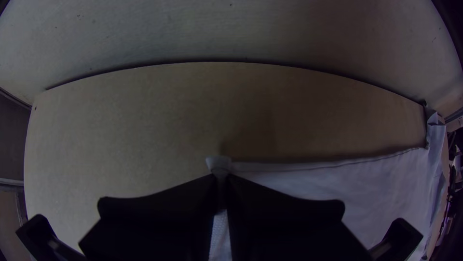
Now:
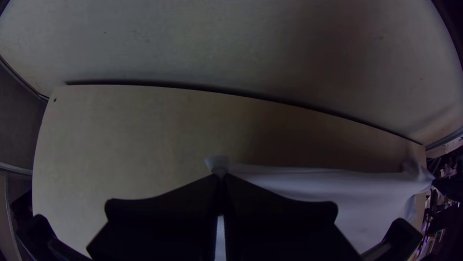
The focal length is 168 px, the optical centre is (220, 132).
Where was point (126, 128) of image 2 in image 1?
[85, 122]
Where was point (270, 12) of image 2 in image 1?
out of view
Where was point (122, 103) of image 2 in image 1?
[83, 96]
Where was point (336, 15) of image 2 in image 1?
out of view
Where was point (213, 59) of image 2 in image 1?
[165, 19]
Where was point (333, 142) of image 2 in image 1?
[351, 111]
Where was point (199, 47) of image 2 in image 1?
[144, 9]
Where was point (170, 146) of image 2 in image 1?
[125, 137]
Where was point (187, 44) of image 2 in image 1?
[129, 10]
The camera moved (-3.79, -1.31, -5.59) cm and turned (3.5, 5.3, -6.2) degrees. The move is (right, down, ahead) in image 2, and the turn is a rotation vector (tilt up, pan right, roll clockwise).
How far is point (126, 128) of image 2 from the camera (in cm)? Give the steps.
Same point in image 1: (85, 122)
Lens distortion: too large to triangulate
Estimated depth ~ 17.1 cm
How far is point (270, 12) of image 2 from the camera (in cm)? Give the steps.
Same point in image 1: out of view, so can't triangulate
Estimated depth ~ 10.4 cm
